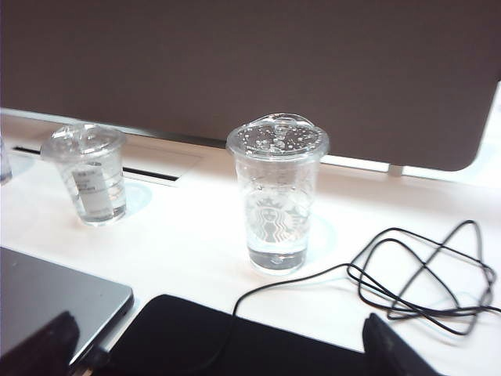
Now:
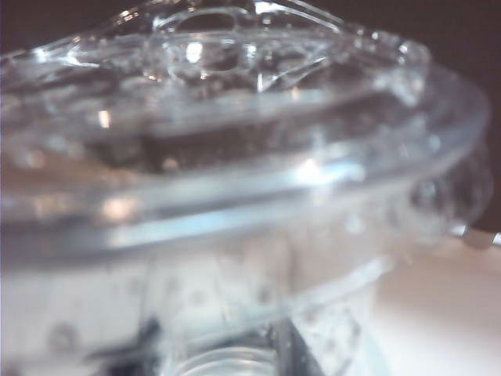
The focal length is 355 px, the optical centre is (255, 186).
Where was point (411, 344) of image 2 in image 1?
[354, 210]
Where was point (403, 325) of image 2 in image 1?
[351, 204]
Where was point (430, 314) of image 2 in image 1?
[365, 201]
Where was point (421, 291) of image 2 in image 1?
[362, 193]
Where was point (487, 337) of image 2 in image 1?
[393, 208]
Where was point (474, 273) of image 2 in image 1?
[391, 186]
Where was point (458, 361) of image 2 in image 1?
[377, 215]
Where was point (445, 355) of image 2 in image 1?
[370, 213]
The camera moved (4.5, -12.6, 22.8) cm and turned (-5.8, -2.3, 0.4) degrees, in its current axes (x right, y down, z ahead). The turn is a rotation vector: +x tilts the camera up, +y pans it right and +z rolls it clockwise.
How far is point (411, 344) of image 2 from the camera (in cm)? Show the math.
In image 1: (354, 210)
Lens distortion: small
Corrected for the turn = (354, 210) rotated by (5.8, 2.3, -0.4) degrees = (369, 173)
Parallax in y = 173 - 344 = -171 px
Pixels from centre = 173 - 186 = -13 px
Depth = (focal length × move down - pixels from centre × move ahead) / parallax = (355 × (-12.6) - (-13) × 22.8) / (-171) = (-4473 - (-296.4)) / (-171) = -4176.6 / (-171) = 24.4 cm
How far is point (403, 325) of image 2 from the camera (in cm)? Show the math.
In image 1: (351, 204)
Lens distortion: small
Corrected for the turn = (351, 204) rotated by (5.8, 2.3, -0.4) degrees = (366, 167)
Parallax in y = 167 - 325 = -158 px
Pixels from centre = 167 - 186 = -19 px
Depth = (focal length × move down - pixels from centre × move ahead) / parallax = (355 × (-12.6) - (-19) × 22.8) / (-158) = (-4473 - (-433.2)) / (-158) = -4039.8 / (-158) = 25.6 cm
